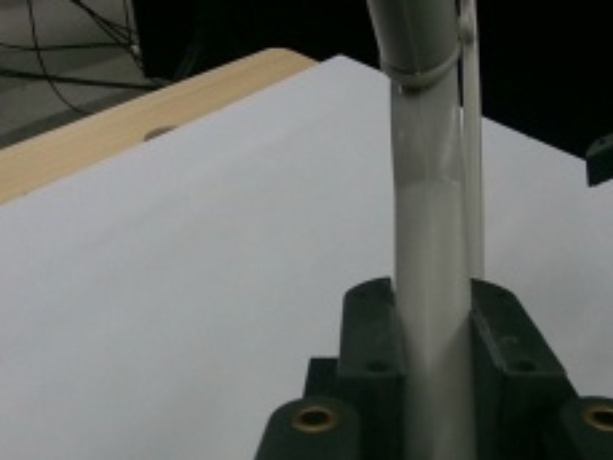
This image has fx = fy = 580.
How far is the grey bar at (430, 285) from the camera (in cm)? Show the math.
True span ≈ 1.3 cm
Edges: (396, 287), (470, 283)
Apparent span = sqrt((470 - 396)^2 + (287 - 283)^2) = 74 px
Depth = focal length * true span / apparent span = 580 * 1.3 / 74 = 10.2 cm
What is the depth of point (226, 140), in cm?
51.7
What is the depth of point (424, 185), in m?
0.102
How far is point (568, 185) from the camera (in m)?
0.544
